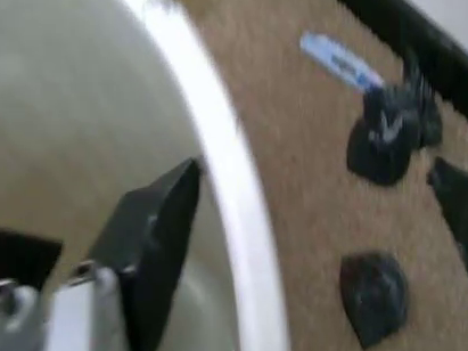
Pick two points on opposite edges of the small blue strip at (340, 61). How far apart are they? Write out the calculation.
Real size ~ 9.3 cm
Opposite edges: (303, 35), (377, 87)
Size in the image = sqrt((377 - 303)**2 + (87 - 35)**2) = 90 px
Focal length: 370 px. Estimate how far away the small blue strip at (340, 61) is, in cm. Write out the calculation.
Distance from the camera = focal length * real size / size in the image = 370 * 9.3 / 90 = 38.2 cm
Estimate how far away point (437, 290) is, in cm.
33.4
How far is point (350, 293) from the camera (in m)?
0.336
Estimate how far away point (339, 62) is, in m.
0.404
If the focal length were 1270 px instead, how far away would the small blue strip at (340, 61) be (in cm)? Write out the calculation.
Distance from the camera = focal length * real size / size in the image = 1270 * 9.3 / 90 = 131.2 cm
